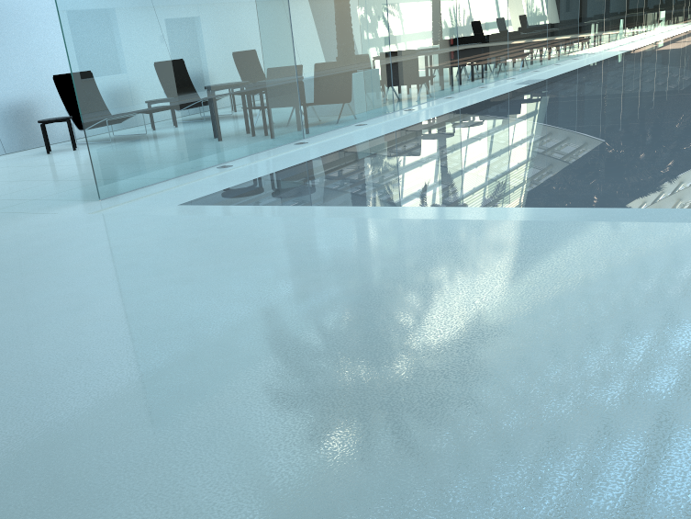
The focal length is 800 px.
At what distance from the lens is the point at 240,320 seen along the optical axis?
162 inches

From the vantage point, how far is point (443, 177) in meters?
7.77

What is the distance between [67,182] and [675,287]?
7.88m

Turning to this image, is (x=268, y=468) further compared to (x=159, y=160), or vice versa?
(x=159, y=160)

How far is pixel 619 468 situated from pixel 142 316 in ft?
9.15

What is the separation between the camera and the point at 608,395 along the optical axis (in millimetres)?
2856

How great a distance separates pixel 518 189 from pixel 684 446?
15.0 ft

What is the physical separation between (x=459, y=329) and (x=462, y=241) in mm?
1625

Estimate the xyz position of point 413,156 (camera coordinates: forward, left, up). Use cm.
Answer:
(926, -75, 111)

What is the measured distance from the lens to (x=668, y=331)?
11.1 ft

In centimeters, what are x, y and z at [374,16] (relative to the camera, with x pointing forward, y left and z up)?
(1323, -44, 366)

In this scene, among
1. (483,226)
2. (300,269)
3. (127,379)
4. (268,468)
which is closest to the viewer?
(268,468)

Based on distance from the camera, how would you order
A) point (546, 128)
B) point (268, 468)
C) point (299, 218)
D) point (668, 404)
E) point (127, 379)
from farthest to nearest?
point (546, 128) > point (299, 218) > point (127, 379) > point (668, 404) > point (268, 468)

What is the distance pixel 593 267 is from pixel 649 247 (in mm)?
481

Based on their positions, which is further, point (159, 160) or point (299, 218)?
point (159, 160)

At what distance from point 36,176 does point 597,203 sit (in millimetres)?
7619

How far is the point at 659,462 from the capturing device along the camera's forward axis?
2.38 m

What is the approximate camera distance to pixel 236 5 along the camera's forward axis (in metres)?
10.2

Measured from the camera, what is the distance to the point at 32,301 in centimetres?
487

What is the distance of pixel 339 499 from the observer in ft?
7.66

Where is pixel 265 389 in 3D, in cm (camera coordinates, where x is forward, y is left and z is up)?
(321, 32, -52)

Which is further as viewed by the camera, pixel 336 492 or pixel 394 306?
pixel 394 306

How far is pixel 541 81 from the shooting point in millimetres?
17357
